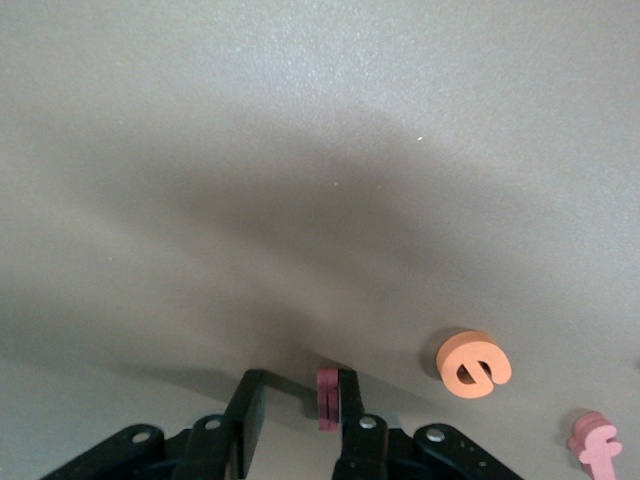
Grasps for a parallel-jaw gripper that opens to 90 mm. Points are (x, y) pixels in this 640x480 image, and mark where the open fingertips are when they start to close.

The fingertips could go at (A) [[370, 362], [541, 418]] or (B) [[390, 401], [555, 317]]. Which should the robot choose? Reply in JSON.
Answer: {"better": "B", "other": "slips"}

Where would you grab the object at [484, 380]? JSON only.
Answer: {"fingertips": [[416, 389], [526, 331]]}

